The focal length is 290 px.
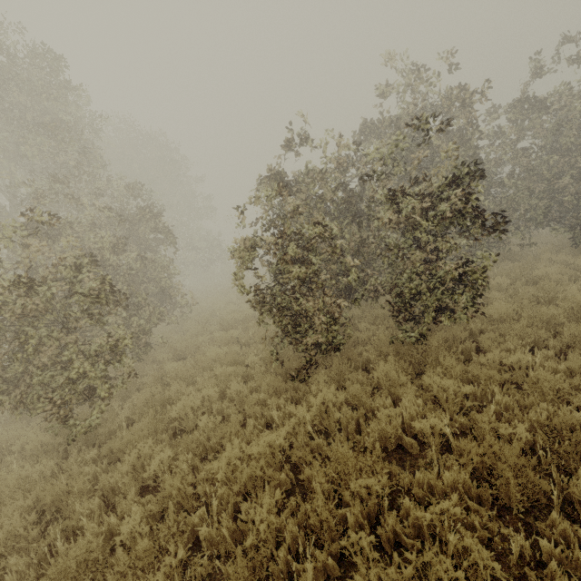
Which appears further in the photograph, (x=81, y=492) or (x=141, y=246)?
(x=141, y=246)

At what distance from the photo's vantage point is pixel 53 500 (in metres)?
4.14

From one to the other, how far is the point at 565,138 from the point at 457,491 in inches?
508

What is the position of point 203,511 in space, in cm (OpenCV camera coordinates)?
(-109, 277, 364)

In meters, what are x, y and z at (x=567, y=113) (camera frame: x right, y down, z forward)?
(9.81, -6.24, 10.27)

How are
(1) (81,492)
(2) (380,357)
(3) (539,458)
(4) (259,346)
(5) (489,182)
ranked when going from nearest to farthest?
(3) (539,458)
(1) (81,492)
(2) (380,357)
(4) (259,346)
(5) (489,182)

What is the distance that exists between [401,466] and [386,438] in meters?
0.38

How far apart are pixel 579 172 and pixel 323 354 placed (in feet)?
37.2

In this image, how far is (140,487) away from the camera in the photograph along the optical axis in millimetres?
4605

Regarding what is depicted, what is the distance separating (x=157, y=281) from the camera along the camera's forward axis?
11.4 meters

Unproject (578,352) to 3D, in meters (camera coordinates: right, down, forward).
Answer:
(5.08, 1.10, 5.12)

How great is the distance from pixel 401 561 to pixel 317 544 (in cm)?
98

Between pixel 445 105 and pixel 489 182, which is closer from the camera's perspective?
pixel 445 105

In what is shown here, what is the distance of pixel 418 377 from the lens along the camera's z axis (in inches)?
229

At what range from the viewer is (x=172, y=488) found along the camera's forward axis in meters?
3.82

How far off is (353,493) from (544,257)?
10.9m

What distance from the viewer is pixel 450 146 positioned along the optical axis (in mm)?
4445

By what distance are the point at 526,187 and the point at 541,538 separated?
12.2 metres

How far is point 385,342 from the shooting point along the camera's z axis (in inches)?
235

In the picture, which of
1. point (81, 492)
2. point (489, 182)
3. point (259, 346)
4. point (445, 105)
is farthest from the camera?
point (489, 182)

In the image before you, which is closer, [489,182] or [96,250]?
[96,250]

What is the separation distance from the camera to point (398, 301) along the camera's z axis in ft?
19.0

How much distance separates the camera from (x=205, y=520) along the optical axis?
3.68m
